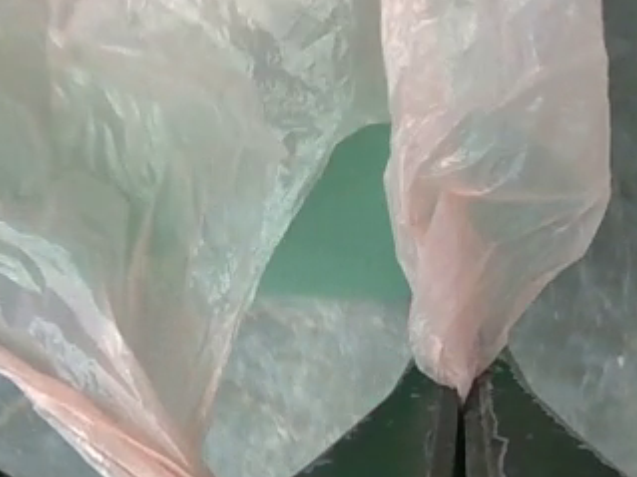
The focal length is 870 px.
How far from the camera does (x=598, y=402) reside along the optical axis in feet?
1.270

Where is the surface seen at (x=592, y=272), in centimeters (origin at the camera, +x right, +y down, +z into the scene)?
(13.1, 1.6, 39.7)

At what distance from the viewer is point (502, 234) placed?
0.407 ft

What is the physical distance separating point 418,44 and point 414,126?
13 mm

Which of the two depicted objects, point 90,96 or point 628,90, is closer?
point 90,96

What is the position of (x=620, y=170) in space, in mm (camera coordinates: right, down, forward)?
(145, -33, 399)

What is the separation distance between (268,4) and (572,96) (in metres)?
0.066

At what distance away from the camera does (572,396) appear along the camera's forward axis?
39.1cm

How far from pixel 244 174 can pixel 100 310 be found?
3.6cm

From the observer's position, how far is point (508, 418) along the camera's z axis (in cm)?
9.6

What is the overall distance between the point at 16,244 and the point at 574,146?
96 mm

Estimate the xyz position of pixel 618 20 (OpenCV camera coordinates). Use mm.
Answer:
(148, -108, 409)

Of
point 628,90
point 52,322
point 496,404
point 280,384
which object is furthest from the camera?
point 280,384

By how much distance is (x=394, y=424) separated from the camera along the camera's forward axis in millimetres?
96

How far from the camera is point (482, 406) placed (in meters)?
0.101

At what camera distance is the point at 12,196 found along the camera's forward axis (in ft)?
0.533

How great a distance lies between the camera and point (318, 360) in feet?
1.426

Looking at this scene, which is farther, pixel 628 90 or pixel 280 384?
pixel 280 384

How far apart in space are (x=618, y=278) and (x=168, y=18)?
0.285 m

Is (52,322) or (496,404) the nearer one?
(496,404)

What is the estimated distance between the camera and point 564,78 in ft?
0.411

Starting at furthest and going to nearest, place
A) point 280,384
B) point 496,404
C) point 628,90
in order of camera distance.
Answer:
point 280,384
point 628,90
point 496,404
